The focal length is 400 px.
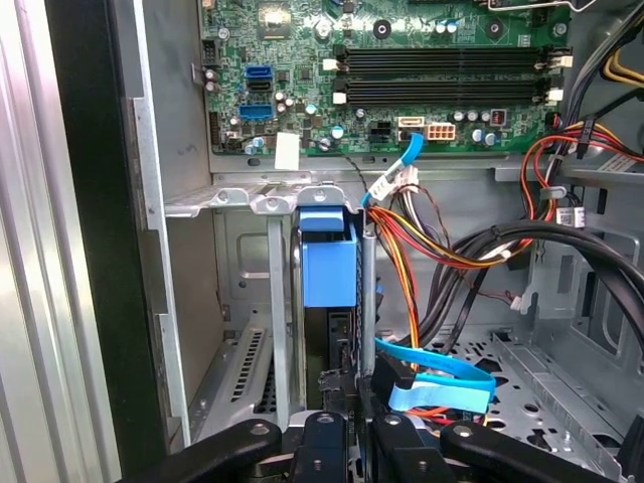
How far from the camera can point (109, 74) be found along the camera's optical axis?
0.414ft

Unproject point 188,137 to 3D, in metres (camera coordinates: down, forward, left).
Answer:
(-0.068, 0.246, 0.083)

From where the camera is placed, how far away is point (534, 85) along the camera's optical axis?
27.3 cm

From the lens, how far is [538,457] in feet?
0.305

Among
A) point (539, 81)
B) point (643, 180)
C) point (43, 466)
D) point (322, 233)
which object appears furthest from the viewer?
point (43, 466)

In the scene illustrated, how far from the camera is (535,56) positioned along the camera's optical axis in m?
0.269

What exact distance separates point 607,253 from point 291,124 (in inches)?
8.21

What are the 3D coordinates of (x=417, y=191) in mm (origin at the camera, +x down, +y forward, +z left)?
(-40, 292, -70)

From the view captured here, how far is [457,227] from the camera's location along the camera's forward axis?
12.39 inches

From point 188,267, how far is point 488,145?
22.1cm

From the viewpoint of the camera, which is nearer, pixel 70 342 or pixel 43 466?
pixel 70 342

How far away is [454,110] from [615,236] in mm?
129

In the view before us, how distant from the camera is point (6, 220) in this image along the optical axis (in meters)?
0.315

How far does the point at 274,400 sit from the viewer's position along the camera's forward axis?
9.09 inches

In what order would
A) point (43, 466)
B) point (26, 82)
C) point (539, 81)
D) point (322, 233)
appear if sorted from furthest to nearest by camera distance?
point (43, 466)
point (26, 82)
point (539, 81)
point (322, 233)

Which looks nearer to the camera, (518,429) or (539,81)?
(518,429)

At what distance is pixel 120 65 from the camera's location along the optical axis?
12.8 centimetres

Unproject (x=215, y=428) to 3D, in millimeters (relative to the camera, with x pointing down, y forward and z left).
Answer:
(92, 201, 54)

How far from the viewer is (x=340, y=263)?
15.8 cm

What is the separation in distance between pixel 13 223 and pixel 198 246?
0.558ft

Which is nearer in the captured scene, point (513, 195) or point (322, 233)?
point (322, 233)

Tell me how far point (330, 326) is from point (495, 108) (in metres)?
0.209
